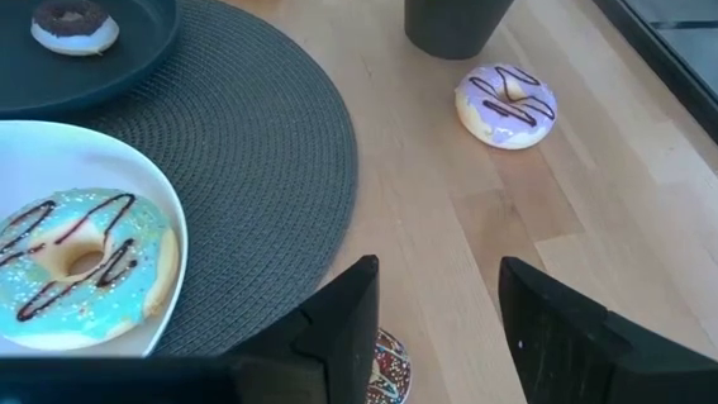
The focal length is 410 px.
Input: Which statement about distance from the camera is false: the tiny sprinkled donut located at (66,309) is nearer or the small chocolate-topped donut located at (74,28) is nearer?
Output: the small chocolate-topped donut is nearer
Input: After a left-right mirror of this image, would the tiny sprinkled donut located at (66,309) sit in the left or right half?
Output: right
